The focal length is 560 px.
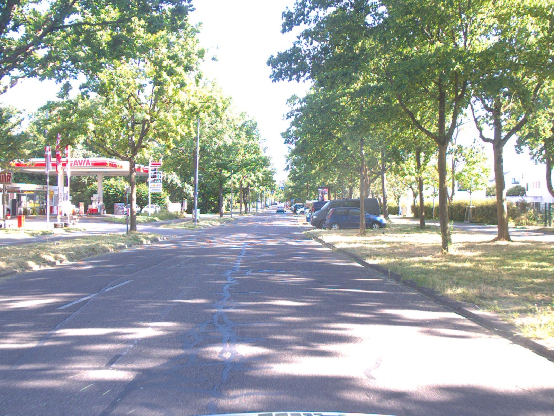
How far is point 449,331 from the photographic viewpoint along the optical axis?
710 cm

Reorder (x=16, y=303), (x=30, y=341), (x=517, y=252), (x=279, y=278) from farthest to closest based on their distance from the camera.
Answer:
1. (x=517, y=252)
2. (x=279, y=278)
3. (x=16, y=303)
4. (x=30, y=341)

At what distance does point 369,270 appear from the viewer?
1390cm

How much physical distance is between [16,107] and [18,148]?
2.39 metres

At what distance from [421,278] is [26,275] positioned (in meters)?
10.0

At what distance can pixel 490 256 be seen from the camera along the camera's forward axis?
631 inches

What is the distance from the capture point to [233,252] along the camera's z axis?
19192 millimetres

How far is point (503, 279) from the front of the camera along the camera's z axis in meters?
11.1

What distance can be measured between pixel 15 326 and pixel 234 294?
138 inches

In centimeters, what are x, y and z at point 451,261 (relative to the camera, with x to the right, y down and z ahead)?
(457, 133, 1468)

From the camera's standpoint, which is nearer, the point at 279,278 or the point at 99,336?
the point at 99,336

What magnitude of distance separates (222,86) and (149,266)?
33934 mm

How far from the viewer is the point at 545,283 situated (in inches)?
412

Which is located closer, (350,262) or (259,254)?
(350,262)

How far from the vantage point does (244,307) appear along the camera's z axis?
838cm

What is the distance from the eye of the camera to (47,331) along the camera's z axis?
23.4 feet

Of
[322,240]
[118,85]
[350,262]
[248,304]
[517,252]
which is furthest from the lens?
[322,240]

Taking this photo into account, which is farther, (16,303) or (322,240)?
(322,240)

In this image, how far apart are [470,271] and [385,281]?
6.58 feet

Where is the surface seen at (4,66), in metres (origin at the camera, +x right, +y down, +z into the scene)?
(-7.39, -3.66, 15.07)

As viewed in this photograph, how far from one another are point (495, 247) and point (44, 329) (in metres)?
16.5

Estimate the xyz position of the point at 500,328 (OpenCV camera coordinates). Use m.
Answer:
(2.93, 1.50, 7.35)

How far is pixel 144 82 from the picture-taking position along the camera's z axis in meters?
27.7
